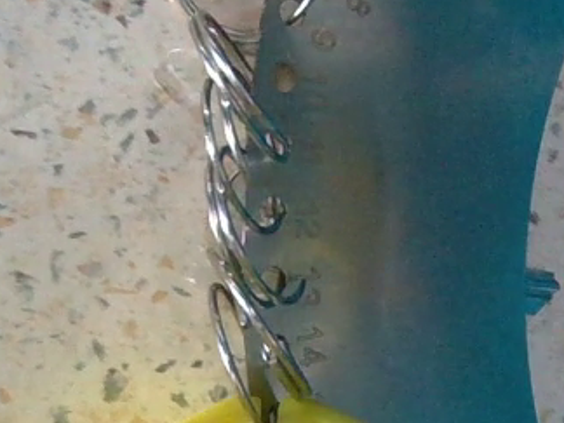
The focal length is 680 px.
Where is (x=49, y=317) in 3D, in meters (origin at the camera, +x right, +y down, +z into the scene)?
(-0.032, 0.014, 0.092)

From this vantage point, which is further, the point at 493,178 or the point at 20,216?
the point at 493,178

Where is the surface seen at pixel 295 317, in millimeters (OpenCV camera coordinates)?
(2, 15, 101)

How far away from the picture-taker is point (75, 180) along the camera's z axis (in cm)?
9.4

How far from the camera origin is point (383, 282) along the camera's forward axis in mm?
107

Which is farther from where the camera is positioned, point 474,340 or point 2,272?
point 474,340

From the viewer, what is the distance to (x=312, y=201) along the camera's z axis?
0.336 ft

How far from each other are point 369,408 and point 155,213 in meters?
0.044

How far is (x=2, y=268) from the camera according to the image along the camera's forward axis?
90mm

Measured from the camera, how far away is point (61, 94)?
9.3 cm

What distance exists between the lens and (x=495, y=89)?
11.7 centimetres

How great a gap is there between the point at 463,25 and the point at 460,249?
0.038m

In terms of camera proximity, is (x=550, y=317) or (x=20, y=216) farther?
(x=550, y=317)

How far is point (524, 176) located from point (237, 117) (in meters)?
0.053

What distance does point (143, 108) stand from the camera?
0.319 ft

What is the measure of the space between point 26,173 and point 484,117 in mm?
74

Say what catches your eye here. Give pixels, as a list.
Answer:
- keyring (274, 136)

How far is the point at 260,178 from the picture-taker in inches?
3.94
